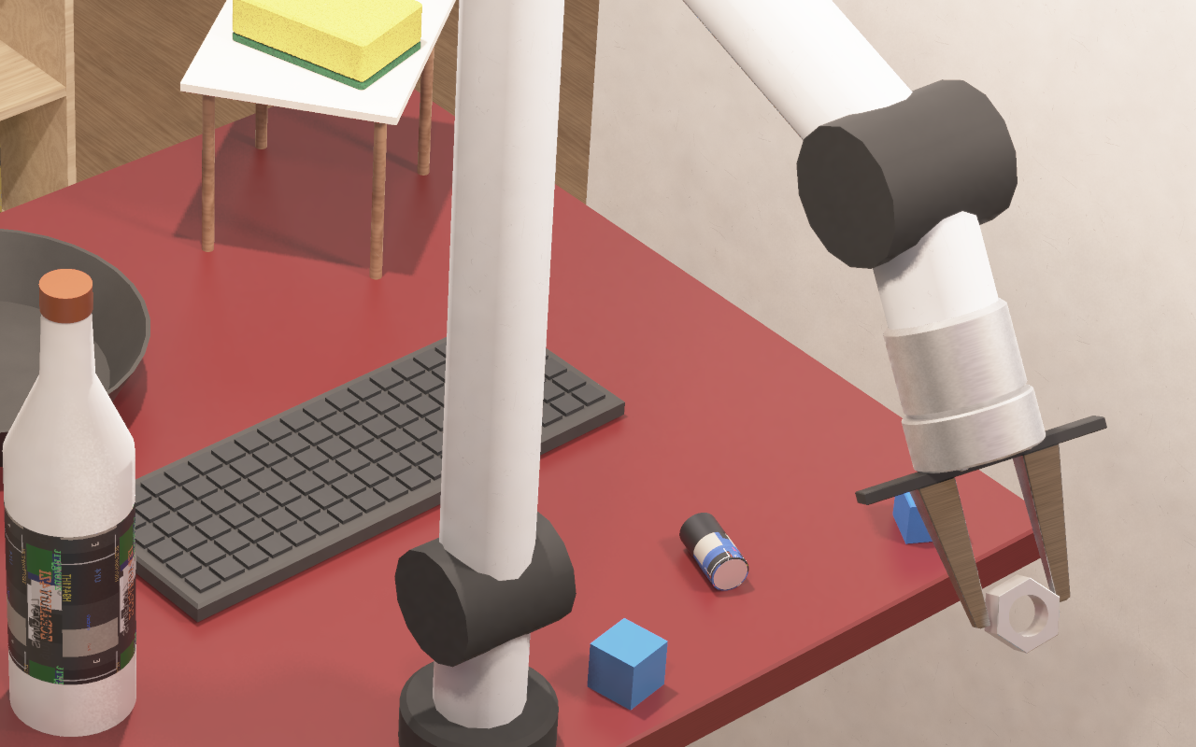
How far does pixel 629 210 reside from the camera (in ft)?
11.28

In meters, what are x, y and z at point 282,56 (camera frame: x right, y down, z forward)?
(-0.215, -0.216, 2.935)

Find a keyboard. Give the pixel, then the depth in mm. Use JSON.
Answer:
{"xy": [320, 479], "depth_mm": 2767}

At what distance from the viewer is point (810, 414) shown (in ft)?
9.45

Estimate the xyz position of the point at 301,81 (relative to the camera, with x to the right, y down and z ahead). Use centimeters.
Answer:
(-20.1, -19.8, 291.7)

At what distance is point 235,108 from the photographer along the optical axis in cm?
489.0

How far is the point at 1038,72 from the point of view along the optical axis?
300.9cm

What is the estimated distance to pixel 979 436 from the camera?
2.06 m

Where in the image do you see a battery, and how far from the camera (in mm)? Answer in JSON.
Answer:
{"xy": [714, 551], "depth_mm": 2712}

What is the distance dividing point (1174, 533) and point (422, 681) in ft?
2.36

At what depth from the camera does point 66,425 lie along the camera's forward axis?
245.3cm

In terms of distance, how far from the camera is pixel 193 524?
8.921 ft

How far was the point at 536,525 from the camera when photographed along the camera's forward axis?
8.220 feet

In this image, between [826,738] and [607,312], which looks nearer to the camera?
[607,312]

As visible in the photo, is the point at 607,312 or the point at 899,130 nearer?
the point at 899,130

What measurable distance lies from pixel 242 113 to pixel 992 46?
1969mm

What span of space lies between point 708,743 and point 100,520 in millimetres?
1218

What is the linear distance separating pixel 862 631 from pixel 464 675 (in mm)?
309

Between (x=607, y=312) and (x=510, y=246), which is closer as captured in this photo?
(x=510, y=246)
